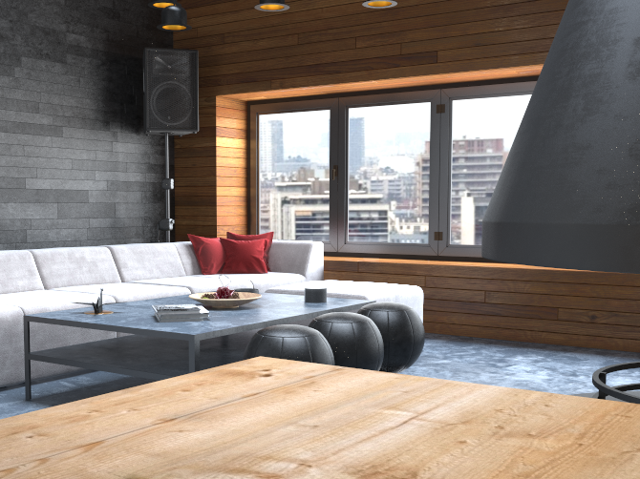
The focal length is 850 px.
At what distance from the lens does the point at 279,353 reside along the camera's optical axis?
3.45 meters

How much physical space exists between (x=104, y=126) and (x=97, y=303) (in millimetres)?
3226

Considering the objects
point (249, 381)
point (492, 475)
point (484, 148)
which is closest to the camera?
point (492, 475)

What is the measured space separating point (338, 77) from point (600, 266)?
548cm

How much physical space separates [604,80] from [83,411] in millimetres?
1230

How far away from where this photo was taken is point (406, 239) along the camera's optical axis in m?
7.15

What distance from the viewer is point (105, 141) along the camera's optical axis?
23.5 feet

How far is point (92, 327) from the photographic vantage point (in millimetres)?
3876

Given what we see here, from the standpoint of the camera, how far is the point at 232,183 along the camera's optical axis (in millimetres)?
7821

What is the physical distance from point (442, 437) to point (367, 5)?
462 centimetres

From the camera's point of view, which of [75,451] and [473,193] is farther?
[473,193]

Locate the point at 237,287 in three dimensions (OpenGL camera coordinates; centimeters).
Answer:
(-59, -34, -601)

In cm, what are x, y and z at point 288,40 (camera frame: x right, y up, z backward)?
(-26, 166, -716)

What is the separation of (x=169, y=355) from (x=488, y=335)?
2942 millimetres

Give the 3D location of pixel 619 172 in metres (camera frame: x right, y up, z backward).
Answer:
(0.56, 0.12, -1.62)

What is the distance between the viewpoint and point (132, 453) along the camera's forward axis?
2.73 feet

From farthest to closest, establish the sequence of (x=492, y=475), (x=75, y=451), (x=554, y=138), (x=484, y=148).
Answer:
(x=484, y=148), (x=554, y=138), (x=75, y=451), (x=492, y=475)

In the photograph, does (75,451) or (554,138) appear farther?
(554,138)

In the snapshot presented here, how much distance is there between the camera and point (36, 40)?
21.4ft

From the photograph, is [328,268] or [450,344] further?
[328,268]

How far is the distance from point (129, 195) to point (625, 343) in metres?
4.21

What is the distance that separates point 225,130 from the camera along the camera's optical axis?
772 centimetres

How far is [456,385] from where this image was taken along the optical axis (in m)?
1.18
